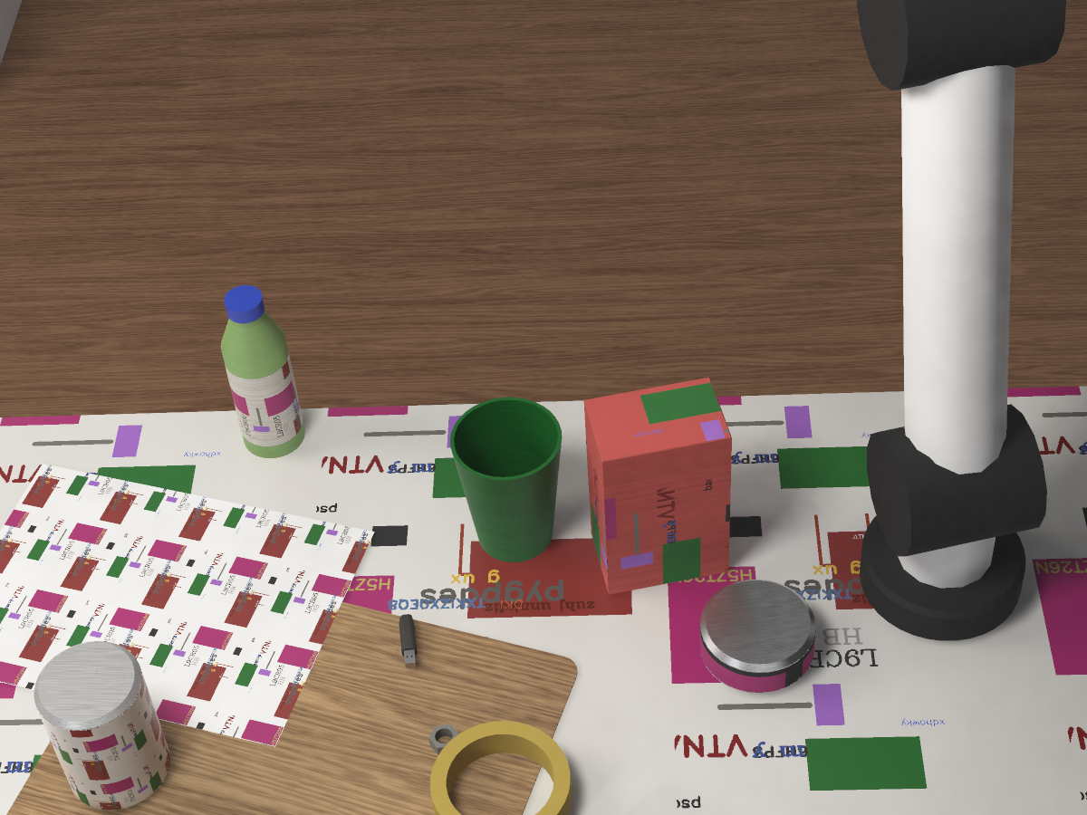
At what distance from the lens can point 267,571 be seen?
1533 millimetres

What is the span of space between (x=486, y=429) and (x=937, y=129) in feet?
1.474

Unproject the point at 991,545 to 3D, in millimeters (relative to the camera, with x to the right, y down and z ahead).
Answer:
(331, 102, 1434)

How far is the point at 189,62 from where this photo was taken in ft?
10.028

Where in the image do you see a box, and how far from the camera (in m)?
(658, 484), 1.419 m

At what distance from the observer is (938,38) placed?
3.850 feet

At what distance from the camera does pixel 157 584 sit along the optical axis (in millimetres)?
1530

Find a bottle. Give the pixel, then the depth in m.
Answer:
[260, 376], 1.548 m

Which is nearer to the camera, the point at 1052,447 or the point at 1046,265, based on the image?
the point at 1052,447

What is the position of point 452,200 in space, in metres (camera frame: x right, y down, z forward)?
(-0.131, -0.298, 2.795)

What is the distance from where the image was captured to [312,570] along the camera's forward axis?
60.31 inches

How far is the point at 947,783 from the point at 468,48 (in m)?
1.909

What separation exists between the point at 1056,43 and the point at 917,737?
506mm

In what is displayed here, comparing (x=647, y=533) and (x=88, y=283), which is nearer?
(x=647, y=533)

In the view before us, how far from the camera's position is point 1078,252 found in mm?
2651

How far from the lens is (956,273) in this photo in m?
1.278

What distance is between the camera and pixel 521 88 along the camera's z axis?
2.967 metres

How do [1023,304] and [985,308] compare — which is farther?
[1023,304]

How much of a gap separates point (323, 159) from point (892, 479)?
1.648 metres
